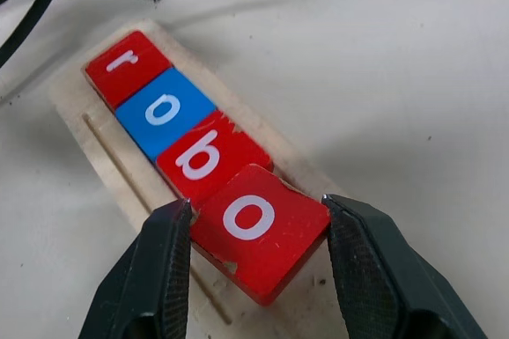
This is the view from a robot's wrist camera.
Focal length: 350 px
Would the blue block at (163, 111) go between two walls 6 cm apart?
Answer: Yep
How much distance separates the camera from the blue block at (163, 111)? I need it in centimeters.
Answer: The depth of the blue block at (163, 111) is 13.7 cm.
